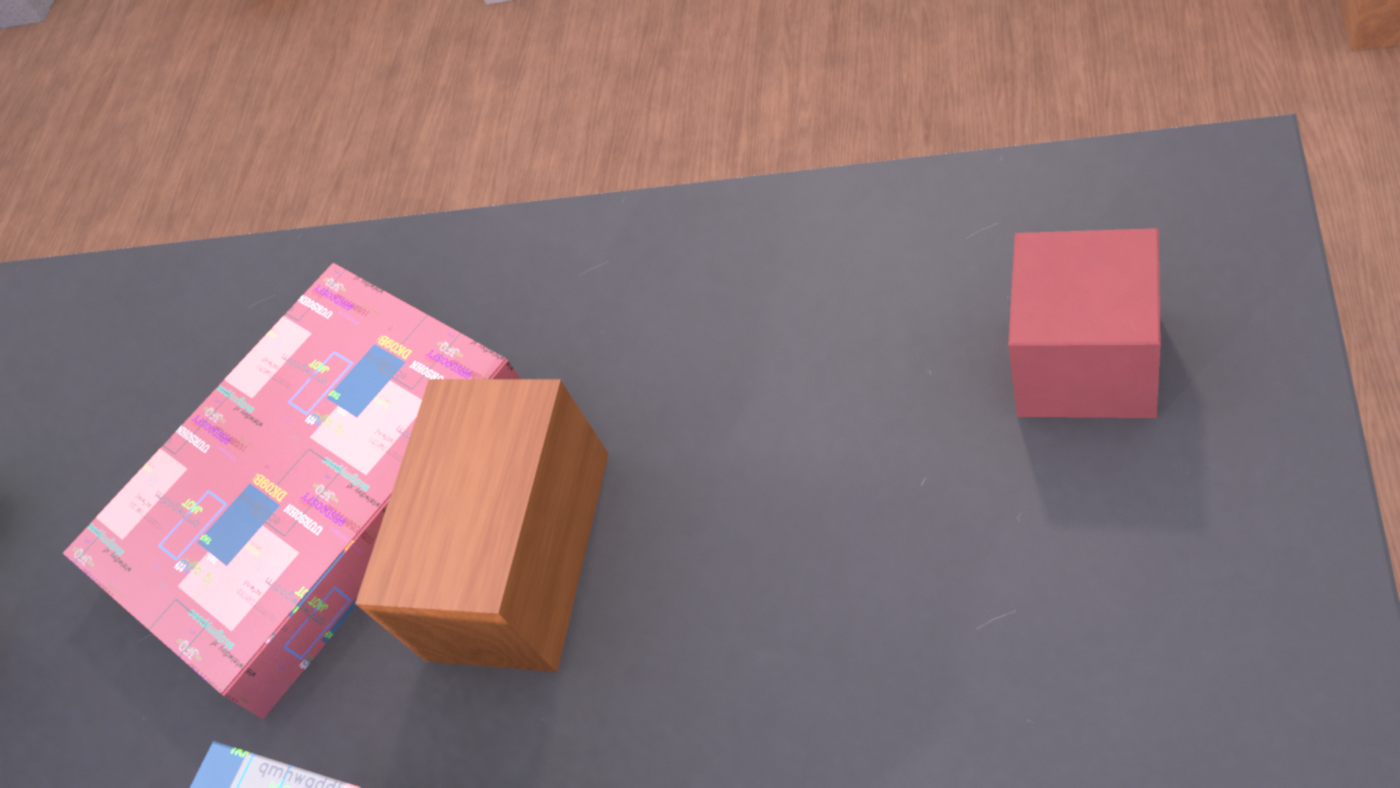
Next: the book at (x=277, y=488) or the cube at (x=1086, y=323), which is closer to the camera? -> the cube
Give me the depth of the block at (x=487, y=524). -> roughly 18.5 inches
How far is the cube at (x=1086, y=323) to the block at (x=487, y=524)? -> roughly 9.0 inches
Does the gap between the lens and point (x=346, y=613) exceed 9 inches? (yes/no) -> yes
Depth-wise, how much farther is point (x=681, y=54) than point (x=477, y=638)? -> roughly 52.8 inches
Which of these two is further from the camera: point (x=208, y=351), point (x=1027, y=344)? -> point (x=208, y=351)
